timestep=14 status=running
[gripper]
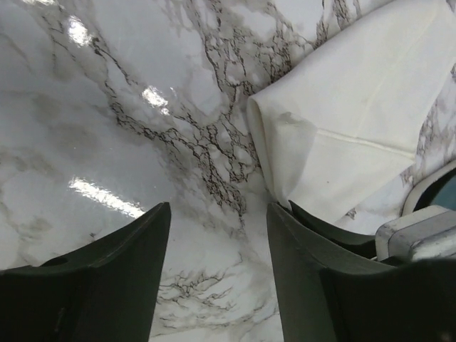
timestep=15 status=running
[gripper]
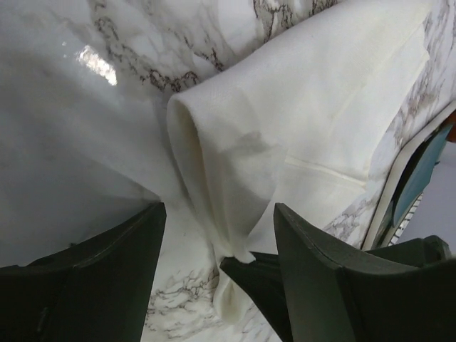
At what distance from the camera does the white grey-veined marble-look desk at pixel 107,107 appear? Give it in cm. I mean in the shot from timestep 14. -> 17.2
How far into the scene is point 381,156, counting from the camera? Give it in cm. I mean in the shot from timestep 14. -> 36.7
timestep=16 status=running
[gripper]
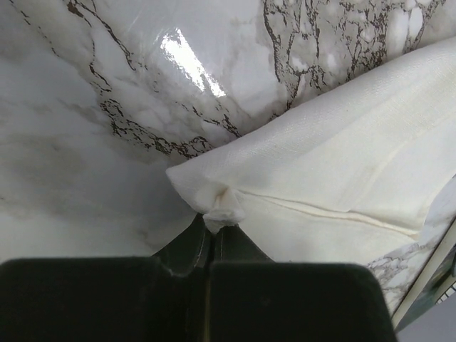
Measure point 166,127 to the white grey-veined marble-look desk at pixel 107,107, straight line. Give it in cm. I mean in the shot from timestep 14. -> 4.1
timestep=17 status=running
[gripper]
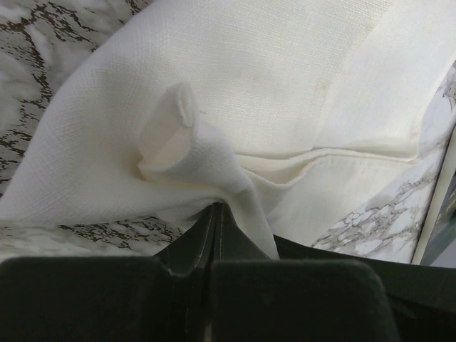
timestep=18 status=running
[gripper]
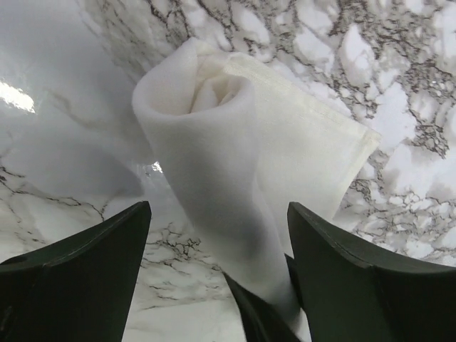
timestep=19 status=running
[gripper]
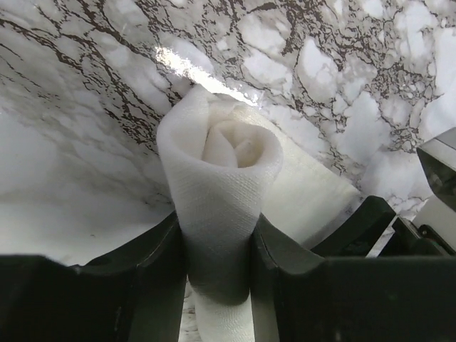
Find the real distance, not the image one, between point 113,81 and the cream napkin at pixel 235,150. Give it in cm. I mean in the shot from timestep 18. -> 6.4
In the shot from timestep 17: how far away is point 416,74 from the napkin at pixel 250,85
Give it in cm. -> 16.9
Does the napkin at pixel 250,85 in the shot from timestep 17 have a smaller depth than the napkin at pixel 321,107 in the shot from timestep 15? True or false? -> true
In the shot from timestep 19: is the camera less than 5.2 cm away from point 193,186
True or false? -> false
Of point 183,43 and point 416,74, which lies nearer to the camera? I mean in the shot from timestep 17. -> point 183,43
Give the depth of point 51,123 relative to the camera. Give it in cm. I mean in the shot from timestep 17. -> 9.7
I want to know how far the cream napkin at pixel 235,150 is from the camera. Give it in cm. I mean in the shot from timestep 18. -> 13.5
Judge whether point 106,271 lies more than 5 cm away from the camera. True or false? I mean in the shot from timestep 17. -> false
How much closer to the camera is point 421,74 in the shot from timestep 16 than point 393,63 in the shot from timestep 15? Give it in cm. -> 9.9
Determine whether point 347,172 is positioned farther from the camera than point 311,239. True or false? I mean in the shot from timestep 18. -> true
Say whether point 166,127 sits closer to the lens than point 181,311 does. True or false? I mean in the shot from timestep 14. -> true
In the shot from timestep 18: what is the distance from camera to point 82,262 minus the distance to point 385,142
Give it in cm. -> -13.6
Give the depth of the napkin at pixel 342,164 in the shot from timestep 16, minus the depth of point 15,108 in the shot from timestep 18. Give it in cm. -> 7.1
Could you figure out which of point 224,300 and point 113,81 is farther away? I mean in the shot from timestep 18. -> point 224,300
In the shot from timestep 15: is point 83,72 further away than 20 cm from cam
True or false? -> false
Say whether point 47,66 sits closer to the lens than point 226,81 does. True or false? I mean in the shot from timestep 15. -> true
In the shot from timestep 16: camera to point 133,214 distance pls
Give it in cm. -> 13.7
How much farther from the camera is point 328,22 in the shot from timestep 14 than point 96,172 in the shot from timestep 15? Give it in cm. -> 11.6
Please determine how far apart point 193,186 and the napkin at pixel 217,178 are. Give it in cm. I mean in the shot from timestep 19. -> 1.0
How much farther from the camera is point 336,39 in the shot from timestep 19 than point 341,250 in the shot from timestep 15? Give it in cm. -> 6.5
